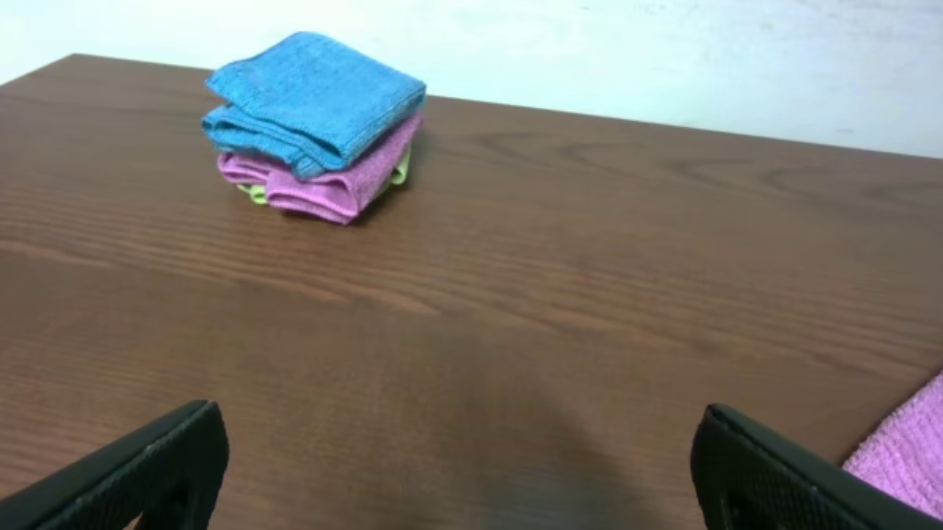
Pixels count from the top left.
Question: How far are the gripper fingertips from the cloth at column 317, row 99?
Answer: approximately 332 mm

